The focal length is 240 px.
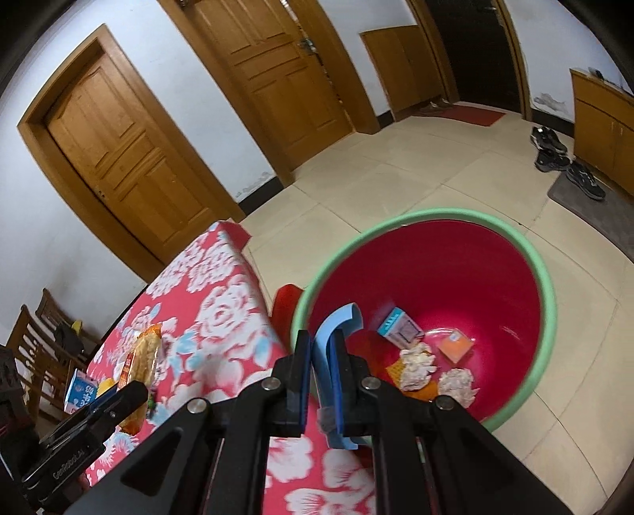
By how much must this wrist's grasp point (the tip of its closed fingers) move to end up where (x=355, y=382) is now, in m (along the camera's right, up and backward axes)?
(0.012, -0.001, 0.051)

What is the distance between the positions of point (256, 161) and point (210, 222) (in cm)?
65.2

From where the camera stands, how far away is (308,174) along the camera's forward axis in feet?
5.673

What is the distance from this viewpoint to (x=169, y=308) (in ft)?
1.093

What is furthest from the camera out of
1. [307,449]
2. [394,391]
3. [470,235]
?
[470,235]

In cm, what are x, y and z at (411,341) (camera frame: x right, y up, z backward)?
(15.8, -11.2, -38.2)

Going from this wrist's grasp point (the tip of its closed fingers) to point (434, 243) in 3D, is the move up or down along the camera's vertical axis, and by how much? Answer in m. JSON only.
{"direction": "up", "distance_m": 0.075}

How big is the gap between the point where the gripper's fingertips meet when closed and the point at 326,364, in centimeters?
2.5

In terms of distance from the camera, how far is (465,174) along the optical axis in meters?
1.019

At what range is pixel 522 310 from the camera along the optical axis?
180 millimetres

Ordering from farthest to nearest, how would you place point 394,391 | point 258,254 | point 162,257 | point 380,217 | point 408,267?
1. point 162,257
2. point 258,254
3. point 380,217
4. point 408,267
5. point 394,391

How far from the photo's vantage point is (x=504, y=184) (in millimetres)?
858

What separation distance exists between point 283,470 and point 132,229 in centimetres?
216.6

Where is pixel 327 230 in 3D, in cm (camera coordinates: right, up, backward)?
(5.0, 22.7, -121.1)

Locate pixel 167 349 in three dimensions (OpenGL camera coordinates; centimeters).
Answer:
(-20.2, -9.9, -27.1)

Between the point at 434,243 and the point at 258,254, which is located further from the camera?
the point at 258,254

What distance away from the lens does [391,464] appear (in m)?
0.042

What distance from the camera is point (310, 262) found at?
1121mm

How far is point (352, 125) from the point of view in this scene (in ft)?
6.333

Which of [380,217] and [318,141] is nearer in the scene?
[380,217]

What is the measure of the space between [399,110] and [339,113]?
1.761 feet

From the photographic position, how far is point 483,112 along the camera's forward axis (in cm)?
135.6

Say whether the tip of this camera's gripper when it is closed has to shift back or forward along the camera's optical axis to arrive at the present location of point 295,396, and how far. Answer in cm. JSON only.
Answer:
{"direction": "back", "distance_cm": 5.6}

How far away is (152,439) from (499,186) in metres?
1.315

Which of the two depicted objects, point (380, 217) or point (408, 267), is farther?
point (380, 217)

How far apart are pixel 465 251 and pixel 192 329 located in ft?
1.127

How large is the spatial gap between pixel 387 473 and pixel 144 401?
177 millimetres
